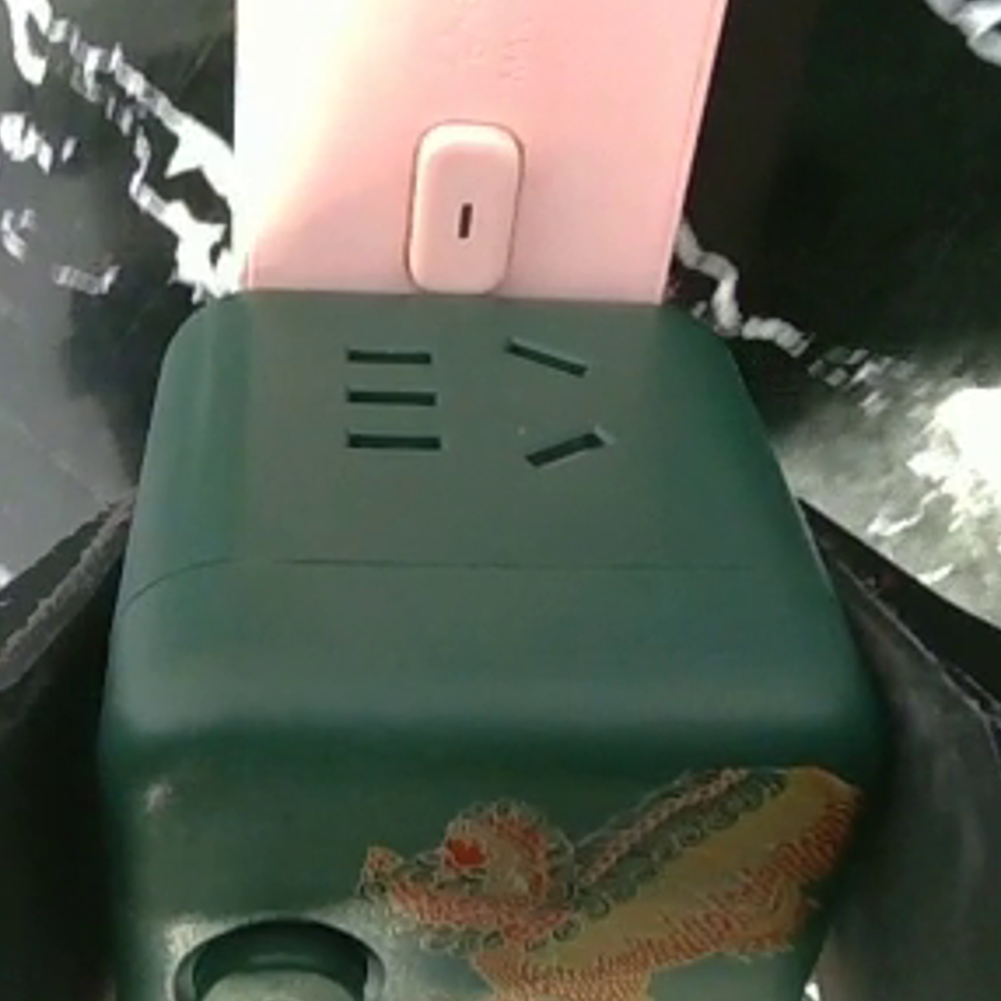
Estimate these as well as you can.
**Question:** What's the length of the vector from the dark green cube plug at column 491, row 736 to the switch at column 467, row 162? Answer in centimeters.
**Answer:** Close to 5.7 centimeters.

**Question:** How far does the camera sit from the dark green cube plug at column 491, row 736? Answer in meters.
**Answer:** About 0.095 meters.

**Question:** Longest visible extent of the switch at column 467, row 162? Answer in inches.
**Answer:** Estimated 0.7 inches.

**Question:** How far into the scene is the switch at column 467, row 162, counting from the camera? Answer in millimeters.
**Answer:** The switch at column 467, row 162 sits about 130 millimeters away.

